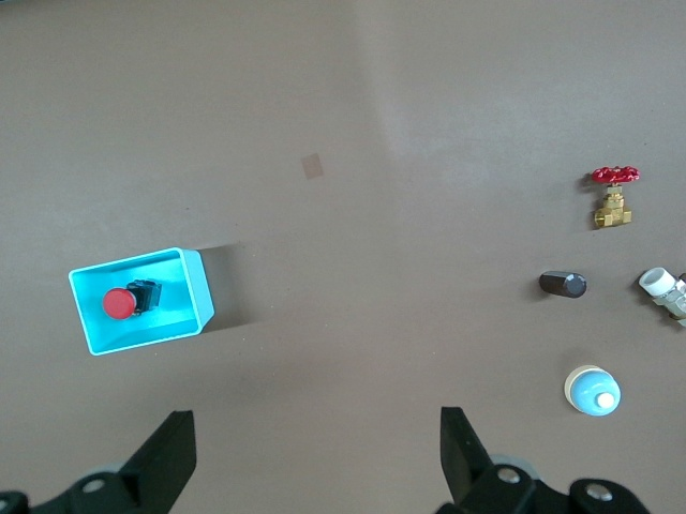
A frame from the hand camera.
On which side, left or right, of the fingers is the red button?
Left.
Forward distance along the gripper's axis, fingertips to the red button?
32.5 centimetres.
